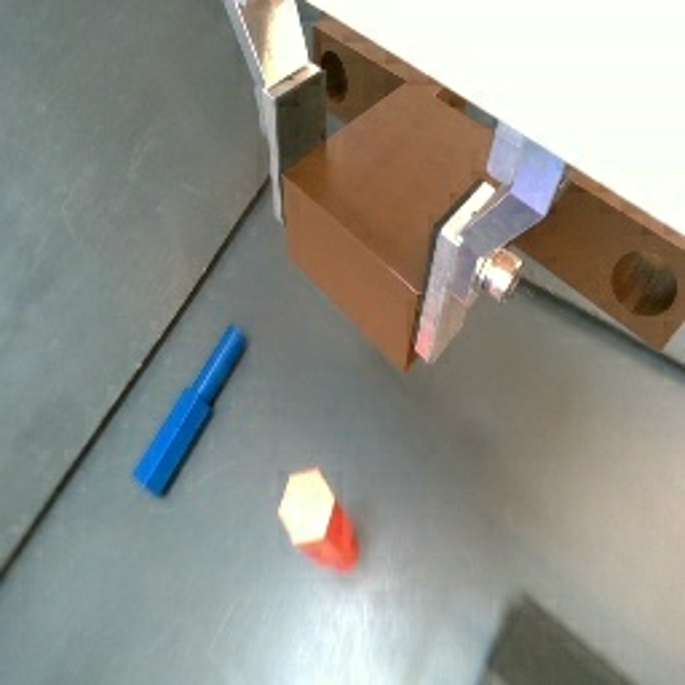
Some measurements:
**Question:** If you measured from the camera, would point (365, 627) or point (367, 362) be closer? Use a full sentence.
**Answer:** In the depth comparison of point (365, 627) and point (367, 362), the closer one is point (365, 627).

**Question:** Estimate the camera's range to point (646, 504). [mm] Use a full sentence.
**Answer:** From the look of it, point (646, 504) is 236 millimeters from the camera.

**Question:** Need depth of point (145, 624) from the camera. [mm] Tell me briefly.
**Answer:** Along the camera's viewing axis, point (145, 624) is 255 millimeters out.

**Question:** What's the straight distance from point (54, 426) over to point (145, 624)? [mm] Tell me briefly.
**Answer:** The Euclidean distance from point (54, 426) to point (145, 624) measures 121 millimeters.

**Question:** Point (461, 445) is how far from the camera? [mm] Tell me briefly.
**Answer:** The camera is separated from point (461, 445) by 264 millimeters.

